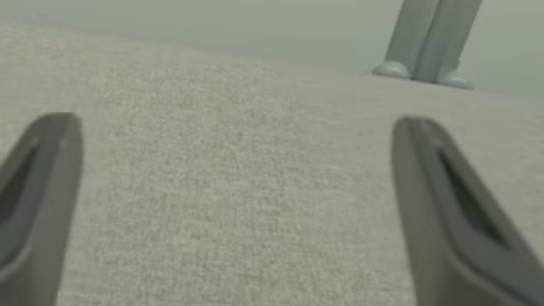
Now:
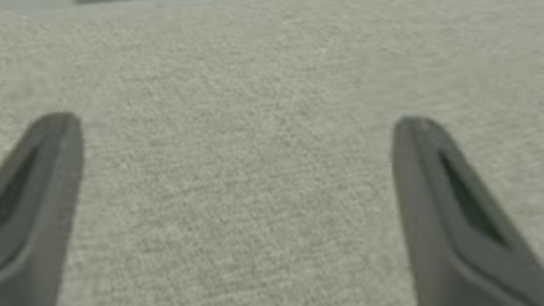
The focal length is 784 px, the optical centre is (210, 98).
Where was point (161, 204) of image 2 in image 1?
hidden
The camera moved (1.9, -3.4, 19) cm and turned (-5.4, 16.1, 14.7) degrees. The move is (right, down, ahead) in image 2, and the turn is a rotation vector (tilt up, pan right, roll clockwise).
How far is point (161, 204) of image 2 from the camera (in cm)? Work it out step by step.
Same point in image 1: hidden, so can't triangulate
Estimated depth: about 18.6 cm
